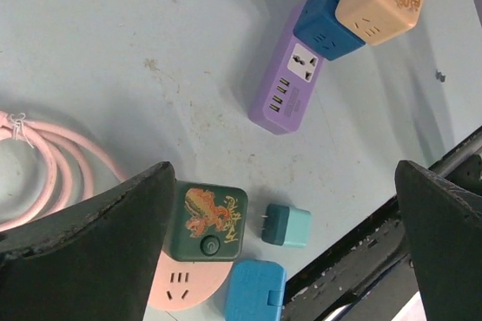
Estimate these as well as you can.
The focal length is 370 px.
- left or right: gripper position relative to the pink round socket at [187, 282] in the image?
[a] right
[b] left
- a
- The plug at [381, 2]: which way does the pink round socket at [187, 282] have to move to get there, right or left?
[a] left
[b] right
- b
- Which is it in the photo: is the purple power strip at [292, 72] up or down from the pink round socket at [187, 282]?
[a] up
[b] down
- a
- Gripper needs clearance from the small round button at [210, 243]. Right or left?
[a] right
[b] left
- a
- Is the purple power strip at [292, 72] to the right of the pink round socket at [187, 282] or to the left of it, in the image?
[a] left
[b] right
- b
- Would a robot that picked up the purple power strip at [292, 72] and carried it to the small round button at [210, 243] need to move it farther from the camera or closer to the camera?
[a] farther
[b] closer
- b
